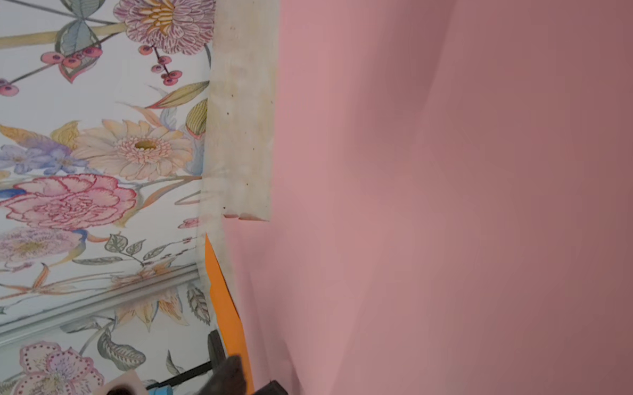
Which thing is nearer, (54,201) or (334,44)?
(334,44)

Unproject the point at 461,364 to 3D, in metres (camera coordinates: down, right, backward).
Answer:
(0.048, 0.045, -0.108)

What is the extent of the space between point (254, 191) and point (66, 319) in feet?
2.47

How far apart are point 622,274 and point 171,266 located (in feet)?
2.91

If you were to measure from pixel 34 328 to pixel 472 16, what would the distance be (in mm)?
979

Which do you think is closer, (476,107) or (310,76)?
(476,107)

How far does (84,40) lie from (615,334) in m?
0.35

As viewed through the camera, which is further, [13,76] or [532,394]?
[13,76]

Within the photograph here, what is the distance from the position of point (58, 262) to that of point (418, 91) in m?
0.69

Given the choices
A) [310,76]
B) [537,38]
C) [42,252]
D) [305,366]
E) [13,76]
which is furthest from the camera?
[42,252]

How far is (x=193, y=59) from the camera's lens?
0.34 metres

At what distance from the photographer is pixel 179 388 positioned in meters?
0.84

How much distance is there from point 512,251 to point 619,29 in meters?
0.05

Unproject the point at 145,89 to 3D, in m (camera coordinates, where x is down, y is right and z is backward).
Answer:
(-0.096, -0.160, -0.350)

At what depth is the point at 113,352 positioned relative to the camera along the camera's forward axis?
830 millimetres

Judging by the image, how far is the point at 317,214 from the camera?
0.18m

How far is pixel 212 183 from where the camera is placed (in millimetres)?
455

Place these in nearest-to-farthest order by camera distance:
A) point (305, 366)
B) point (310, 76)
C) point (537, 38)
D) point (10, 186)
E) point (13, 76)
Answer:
1. point (537, 38)
2. point (310, 76)
3. point (305, 366)
4. point (13, 76)
5. point (10, 186)

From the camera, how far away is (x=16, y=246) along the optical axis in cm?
52.6

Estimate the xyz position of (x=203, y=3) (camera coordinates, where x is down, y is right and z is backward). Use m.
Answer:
(-0.146, -0.090, -0.290)

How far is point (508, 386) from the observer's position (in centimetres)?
9.3

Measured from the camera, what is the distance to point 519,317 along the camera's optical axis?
86 millimetres

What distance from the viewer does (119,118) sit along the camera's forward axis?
37.2 centimetres
